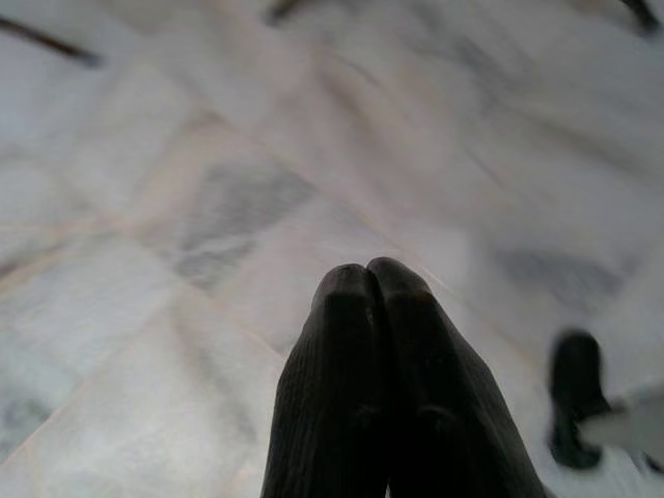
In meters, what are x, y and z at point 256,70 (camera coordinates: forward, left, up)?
(0.773, 0.144, 0.328)

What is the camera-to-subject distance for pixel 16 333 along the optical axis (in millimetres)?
690

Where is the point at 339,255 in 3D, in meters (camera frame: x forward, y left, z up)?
(0.650, -0.007, -0.012)

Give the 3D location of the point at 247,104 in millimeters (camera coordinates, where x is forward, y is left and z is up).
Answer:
(763, 159, 261)

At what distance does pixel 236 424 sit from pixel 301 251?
0.276 metres

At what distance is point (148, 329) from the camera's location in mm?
665

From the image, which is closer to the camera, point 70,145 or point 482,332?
point 482,332

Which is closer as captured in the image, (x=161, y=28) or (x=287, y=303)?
(x=287, y=303)

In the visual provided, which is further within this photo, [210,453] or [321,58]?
[321,58]

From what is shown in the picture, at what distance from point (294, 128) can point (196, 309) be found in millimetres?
349

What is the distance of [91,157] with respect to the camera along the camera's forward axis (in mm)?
779

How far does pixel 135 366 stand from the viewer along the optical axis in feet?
2.153

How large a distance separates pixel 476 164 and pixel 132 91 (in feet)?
2.109

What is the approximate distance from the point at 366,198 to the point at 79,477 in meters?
0.613

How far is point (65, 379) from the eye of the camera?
2.178ft

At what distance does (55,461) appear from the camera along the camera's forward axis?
643 mm

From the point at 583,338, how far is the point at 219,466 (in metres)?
0.555

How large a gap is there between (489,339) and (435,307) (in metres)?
0.588

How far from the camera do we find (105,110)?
78.8 centimetres

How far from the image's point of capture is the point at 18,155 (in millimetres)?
793

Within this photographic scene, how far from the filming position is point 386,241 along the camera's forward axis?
648mm
